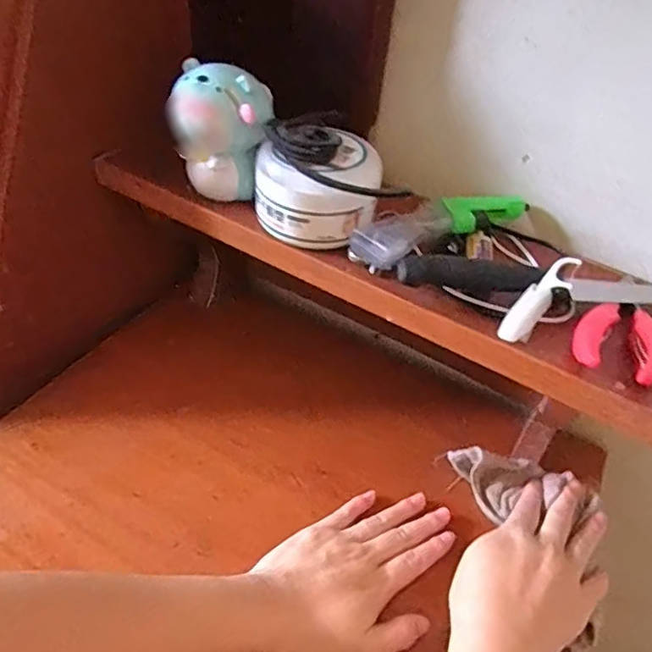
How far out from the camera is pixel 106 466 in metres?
0.47

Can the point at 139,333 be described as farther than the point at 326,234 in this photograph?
Yes

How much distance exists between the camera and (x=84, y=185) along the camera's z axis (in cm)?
48.7

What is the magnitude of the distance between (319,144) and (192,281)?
26.8 centimetres

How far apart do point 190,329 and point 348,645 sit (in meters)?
0.36

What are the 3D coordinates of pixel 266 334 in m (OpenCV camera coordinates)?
(-0.068, 0.010, 0.654)

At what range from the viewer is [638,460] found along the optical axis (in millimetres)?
525

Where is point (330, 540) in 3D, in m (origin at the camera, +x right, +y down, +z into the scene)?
(0.003, 0.156, 0.418)

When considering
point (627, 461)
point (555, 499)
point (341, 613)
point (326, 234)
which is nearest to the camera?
point (341, 613)

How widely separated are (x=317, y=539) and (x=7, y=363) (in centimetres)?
32.1

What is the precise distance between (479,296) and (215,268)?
0.32 metres

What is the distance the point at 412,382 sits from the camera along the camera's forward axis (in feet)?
2.05

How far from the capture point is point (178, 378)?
0.62 metres

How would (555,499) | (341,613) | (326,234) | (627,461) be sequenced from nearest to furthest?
(341,613) < (326,234) < (555,499) < (627,461)

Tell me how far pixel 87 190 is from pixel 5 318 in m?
0.13

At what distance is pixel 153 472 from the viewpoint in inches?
18.51

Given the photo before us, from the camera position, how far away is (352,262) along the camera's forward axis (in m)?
0.42

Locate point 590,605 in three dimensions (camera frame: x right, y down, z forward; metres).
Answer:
(0.183, 0.193, 0.398)

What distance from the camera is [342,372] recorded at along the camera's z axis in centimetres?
65.0

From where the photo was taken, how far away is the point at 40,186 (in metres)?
0.46

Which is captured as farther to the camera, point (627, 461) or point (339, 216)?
point (627, 461)

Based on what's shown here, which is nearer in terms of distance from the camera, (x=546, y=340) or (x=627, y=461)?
(x=546, y=340)

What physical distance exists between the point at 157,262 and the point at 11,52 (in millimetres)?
221
